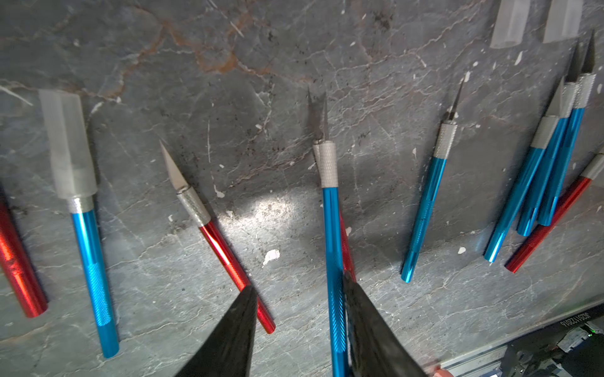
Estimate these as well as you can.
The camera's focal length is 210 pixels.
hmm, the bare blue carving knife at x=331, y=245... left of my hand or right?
right
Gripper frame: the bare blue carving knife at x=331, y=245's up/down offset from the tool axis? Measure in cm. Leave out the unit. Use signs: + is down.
-1.5
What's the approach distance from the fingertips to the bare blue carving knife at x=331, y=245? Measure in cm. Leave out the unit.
1.6
